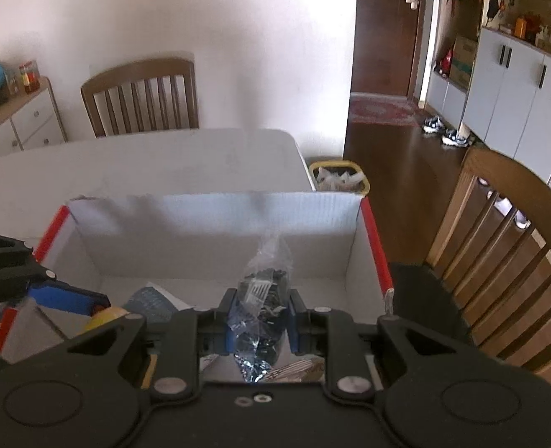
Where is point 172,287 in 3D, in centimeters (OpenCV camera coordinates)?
(-10.9, 6.8, 31.5)

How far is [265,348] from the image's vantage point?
0.123 metres

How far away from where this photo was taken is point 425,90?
253.1 centimetres

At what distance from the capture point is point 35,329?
188 millimetres

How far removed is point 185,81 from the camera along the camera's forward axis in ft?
3.439

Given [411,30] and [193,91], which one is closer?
[193,91]

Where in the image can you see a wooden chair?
(144, 96)

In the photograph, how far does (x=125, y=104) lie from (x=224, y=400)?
1299 mm

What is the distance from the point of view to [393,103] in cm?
267.0

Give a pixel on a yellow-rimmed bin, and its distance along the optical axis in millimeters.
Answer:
[339,177], 1327 millimeters

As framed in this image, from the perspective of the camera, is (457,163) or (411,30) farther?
(411,30)

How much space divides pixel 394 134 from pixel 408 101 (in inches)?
30.97

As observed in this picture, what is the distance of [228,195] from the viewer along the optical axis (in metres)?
0.253

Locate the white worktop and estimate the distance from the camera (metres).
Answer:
[144, 163], 0.500 metres

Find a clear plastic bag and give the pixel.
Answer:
[264, 293]

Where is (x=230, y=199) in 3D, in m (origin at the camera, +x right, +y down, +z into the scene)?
(-0.037, -0.020, 0.256)

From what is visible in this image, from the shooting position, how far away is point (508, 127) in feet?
4.987

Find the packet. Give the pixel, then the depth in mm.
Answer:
(153,301), 244 mm

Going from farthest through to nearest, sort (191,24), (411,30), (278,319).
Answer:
(411,30) → (191,24) → (278,319)

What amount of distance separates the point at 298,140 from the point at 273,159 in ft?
2.868

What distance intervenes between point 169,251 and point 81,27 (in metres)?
1.205

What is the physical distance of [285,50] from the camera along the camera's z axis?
105.5 cm

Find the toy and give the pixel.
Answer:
[104,318]
